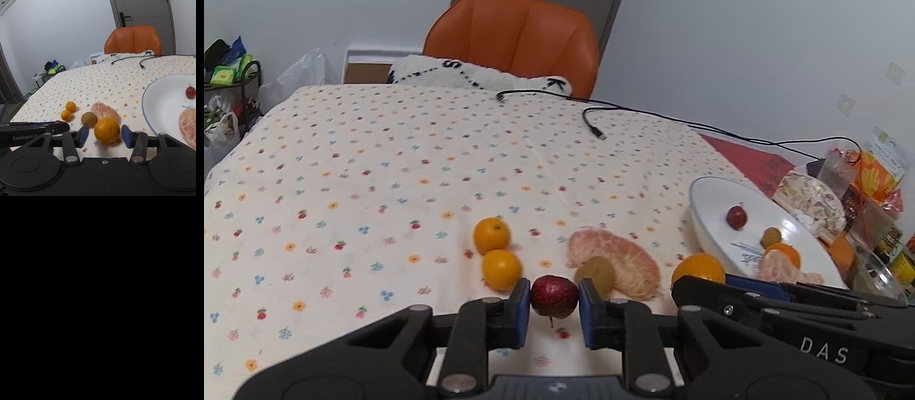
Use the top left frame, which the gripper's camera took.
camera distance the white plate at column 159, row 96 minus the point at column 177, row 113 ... 3 cm.
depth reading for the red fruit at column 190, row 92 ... 17 cm.
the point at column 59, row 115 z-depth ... 26 cm.
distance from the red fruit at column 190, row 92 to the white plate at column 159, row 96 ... 7 cm.
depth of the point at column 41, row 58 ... 189 cm.
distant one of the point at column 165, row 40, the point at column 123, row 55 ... The point at column 165, row 40.
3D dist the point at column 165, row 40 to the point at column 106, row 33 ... 91 cm.
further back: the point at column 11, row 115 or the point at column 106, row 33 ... The point at column 11, row 115.
